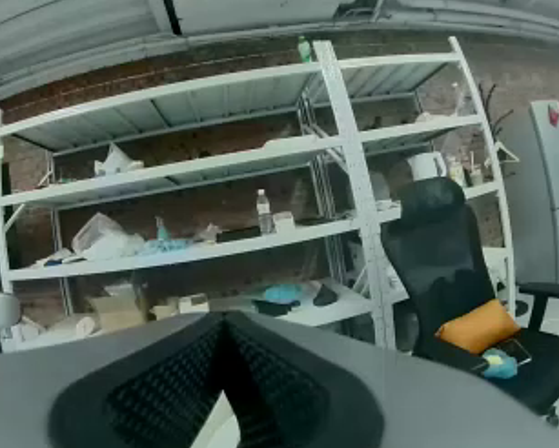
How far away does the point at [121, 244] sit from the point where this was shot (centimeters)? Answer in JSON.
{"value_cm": 128.6}

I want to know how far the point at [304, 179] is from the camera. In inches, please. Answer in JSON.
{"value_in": 76.2}

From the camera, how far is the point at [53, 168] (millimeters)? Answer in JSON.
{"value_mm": 1576}

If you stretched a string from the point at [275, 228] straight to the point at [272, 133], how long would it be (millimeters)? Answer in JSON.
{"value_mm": 841}

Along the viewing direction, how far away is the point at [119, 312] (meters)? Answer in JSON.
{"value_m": 1.200}

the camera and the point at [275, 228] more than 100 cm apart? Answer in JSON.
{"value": true}

